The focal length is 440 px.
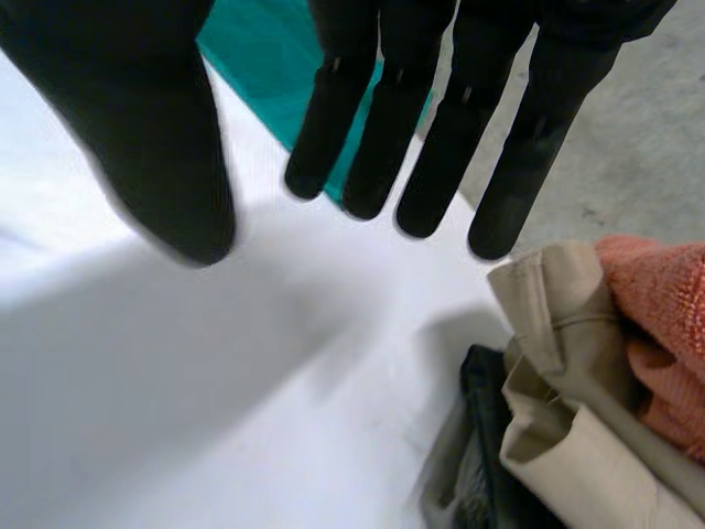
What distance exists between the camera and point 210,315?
18.3 cm

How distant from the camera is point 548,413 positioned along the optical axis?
7.39 inches

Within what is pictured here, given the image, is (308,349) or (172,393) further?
(308,349)

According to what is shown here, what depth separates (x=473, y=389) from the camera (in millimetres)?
262

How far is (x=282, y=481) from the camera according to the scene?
0.543 ft

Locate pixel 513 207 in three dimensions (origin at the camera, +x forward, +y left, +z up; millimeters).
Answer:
(120, -46, 15)

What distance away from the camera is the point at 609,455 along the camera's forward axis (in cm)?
14.8

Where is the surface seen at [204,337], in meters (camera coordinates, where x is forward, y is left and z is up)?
(0.175, 0.058, -0.031)

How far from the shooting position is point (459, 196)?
0.556 metres

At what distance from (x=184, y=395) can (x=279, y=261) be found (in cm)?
9.3

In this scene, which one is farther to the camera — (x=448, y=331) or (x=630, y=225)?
(x=630, y=225)

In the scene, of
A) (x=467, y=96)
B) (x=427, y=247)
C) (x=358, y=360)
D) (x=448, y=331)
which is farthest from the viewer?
(x=427, y=247)

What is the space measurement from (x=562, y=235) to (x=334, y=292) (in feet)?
1.283

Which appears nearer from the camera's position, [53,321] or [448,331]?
[53,321]

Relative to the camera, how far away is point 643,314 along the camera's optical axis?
0.154m

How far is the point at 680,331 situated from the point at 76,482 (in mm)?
181

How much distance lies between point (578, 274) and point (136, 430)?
18.3cm

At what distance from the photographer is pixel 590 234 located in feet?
1.688

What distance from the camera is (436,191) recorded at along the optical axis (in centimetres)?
13.2

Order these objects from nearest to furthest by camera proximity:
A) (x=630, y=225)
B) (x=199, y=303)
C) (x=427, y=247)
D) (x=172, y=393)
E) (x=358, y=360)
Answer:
(x=172, y=393) → (x=199, y=303) → (x=358, y=360) → (x=427, y=247) → (x=630, y=225)

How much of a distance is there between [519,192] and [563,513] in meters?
0.113

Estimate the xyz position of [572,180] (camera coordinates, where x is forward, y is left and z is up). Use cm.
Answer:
(50.6, -26.2, 9.5)

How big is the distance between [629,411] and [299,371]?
13.6 cm
